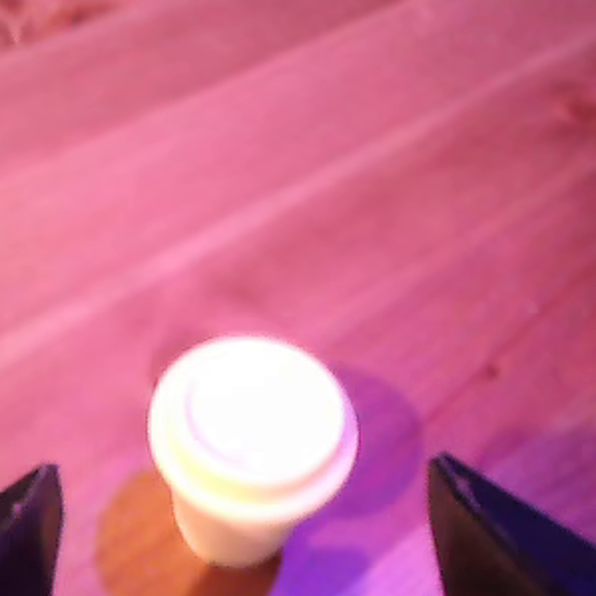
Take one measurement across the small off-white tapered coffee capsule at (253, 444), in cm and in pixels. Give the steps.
True span ≈ 3.5 cm
Edge pixels: (164, 478), (351, 408)
Apparent span = sqrt((351 - 164)^2 + (478 - 408)^2) = 200 px
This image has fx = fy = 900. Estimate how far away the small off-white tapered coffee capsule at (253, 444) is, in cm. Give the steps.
Distance from the camera = focal length * true span / apparent span = 900 * 3.5 / 200 = 15.8 cm
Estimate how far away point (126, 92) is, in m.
0.27
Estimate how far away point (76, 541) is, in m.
0.18
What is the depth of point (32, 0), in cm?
29.8
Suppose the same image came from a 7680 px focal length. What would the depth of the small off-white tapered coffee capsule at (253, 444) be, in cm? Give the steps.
Distance from the camera = focal length * true span / apparent span = 7680 * 3.5 / 200 = 134.4 cm
